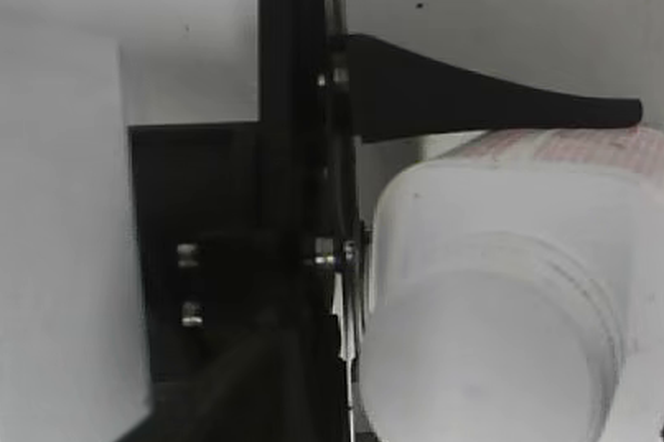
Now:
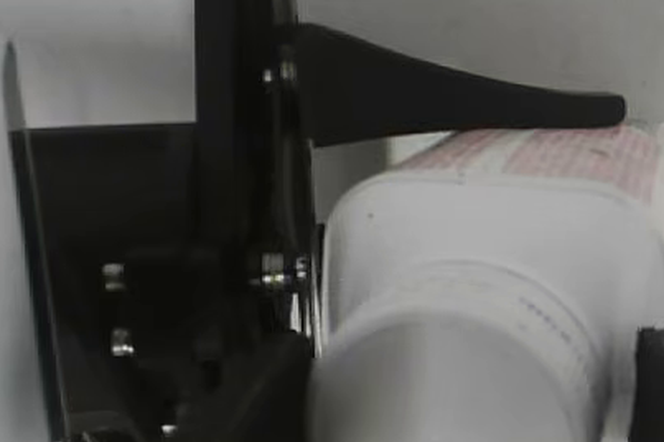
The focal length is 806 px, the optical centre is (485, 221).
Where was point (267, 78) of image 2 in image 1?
[321, 82]
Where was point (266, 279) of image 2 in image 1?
[318, 260]
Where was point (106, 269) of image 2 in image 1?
[180, 248]
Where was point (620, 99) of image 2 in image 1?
[637, 102]
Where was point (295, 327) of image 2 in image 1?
[337, 313]
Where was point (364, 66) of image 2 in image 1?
[407, 72]
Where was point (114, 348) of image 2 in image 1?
[184, 319]
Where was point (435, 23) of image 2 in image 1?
[468, 35]
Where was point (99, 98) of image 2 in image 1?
[159, 104]
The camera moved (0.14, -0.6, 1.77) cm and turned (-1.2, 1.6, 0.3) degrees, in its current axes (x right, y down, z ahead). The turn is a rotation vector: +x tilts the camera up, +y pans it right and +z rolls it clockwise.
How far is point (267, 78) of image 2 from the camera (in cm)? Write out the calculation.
Match in image 1: (321, 82)
Lens distortion: small
Without the rotation = (321, 82) rotated by (1.2, -1.6, -0.3) degrees = (296, 65)
Disparity in x = 296 - 267 = 29 px
Pixels from centre = 296 - 485 = -189 px
Depth = (focal length * move right - pixels from centre * move ahead) / disparity = (806 * 0.14 - (-189) * 1.77) / 29 = (112.84 - (-334.53)) / 29 = 447.37 / 29 = 15.4 cm
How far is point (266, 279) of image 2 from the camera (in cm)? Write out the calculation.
Match in image 1: (318, 260)
Lens distortion: small
Without the rotation = (318, 260) rotated by (1.2, -1.6, -0.3) degrees = (295, 244)
Disparity in y = 244 - 279 = -35 px
Pixels from centre = 244 - 221 = 23 px
Depth = (focal length * move down - pixels from centre * move ahead) / disparity = (806 * (-0.6) - 23 * 1.77) / (-35) = (-483.6 - 40.71) / (-35) = -524.31 / (-35) = 15.0 cm
